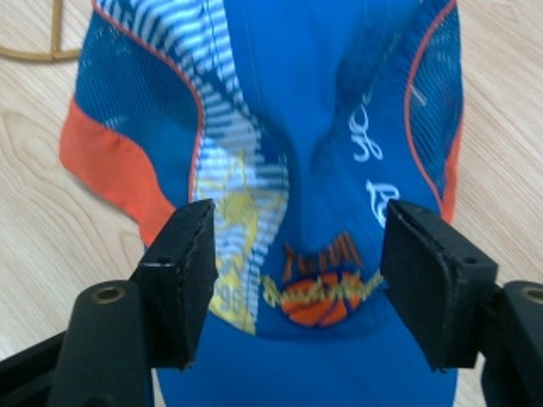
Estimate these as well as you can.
larger camera distance the cap at [309, 128] or point [492, 238] = point [492, 238]
estimated 3D distance, the cap at [309, 128] to point [251, 121] (inches) = 0.8
which farther point [162, 321] vs point [386, 356] = point [386, 356]
lens-to-point [285, 250] distance (inches) = 5.3
point [319, 226] distance from lens (inches) = 5.2
